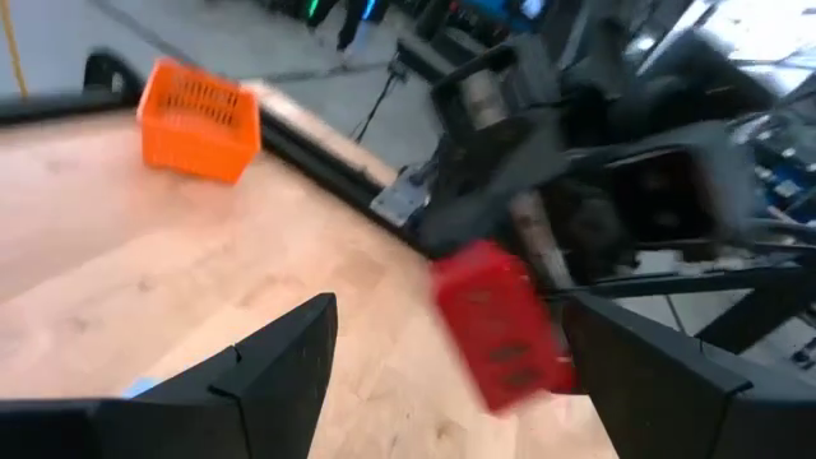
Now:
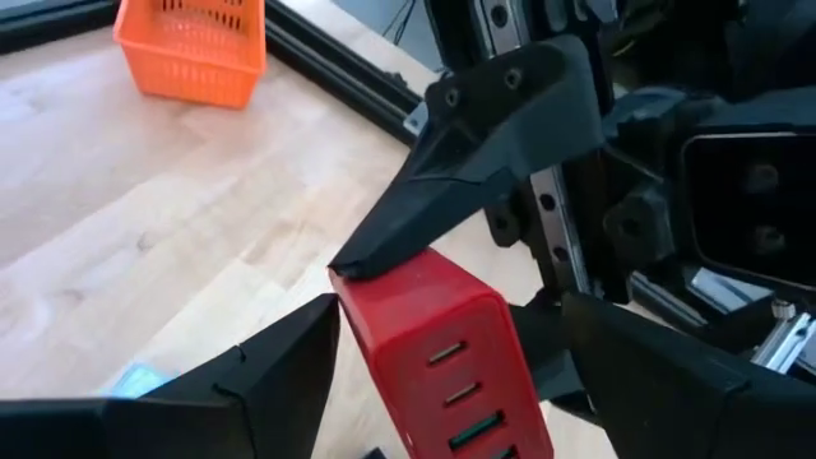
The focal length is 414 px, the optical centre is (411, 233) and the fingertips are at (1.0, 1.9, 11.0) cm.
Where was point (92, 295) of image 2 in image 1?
[95, 326]
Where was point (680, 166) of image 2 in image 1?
[607, 182]
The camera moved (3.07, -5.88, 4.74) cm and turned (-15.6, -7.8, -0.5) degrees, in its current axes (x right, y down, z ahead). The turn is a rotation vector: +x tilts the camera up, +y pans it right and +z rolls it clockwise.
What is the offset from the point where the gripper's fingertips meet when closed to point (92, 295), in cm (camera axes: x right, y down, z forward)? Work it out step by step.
Same point in image 1: (95, 326)
Lens distortion: small
Without the rotation = (95, 326) rotated by (15.6, 7.8, 0.5) degrees = (181, 206)
Disparity in x = 181 − 92 = 89 px
Pixels from centre = 181 − 411 = -230 px
Depth = (focal length × move right − pixels from centre × move ahead) ÷ disparity = (414 × 3.07 − (-230) × 4.74) ÷ 89 = (1270.98 − (-1090.2)) ÷ 89 = 2361.18 ÷ 89 = 26.5 cm
Right of the camera ≈ -20.7 cm
Down from the camera ≈ 4.0 cm
Offset = (right, down, depth) − fingertips = (-20.7, 4.0, 26.5) − (1.0, 1.9, 11.0) = (-21.7, 2.1, 15.5) cm
If I closed now, would that point be between the fingertips? no
